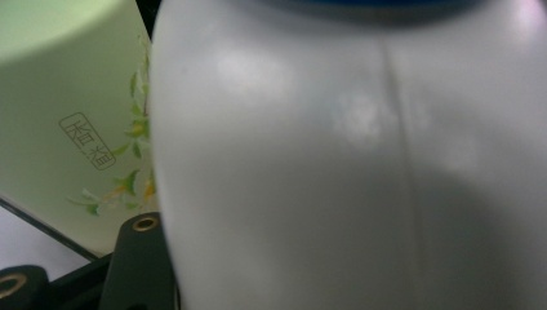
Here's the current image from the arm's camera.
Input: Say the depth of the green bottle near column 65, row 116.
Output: The green bottle near column 65, row 116 lies at roughly 82 mm from the camera.
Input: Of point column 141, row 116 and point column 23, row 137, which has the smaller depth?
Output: Between point column 141, row 116 and point column 23, row 137, the one closer to the camera is point column 23, row 137.
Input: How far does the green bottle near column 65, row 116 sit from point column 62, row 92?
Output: The straight-line distance between point column 62, row 92 and the green bottle near column 65, row 116 is 8 mm.
